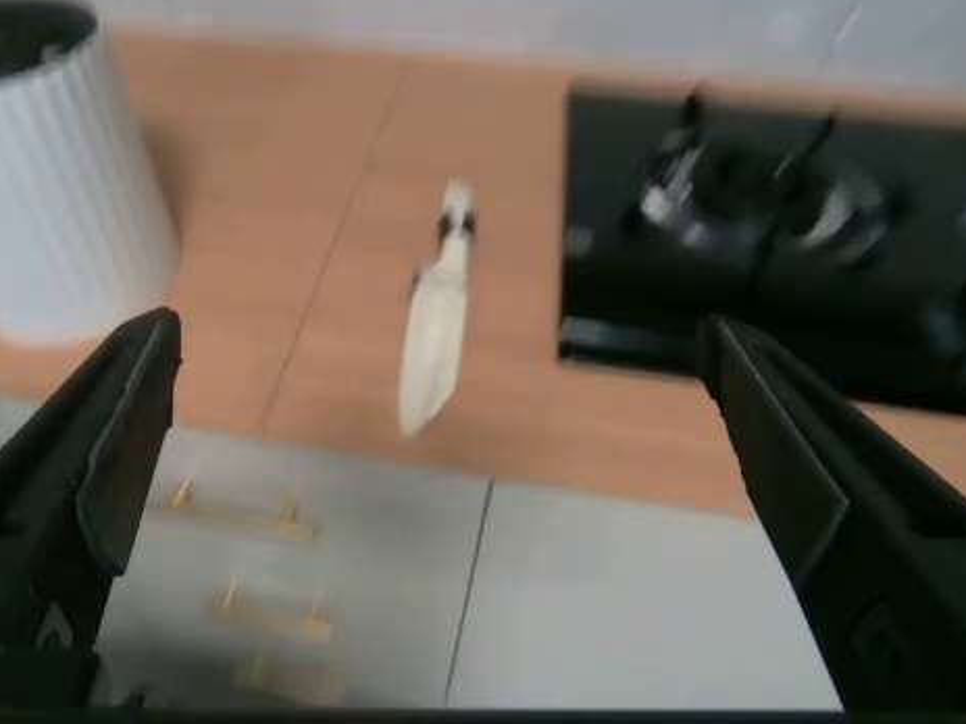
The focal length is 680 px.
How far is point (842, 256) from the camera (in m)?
0.572
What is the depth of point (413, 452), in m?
0.450
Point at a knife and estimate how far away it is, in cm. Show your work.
Location: (434, 331)
Edge pixels: (412, 305), (465, 312)
Span in pixels = √((465 - 412)² + (312 - 305)²) = 53 px
True span ≈ 4.1 cm
Distance = focal length × true span / span in pixels = 680 × 4.1 / 53 = 52.6 cm
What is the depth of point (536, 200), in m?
0.626
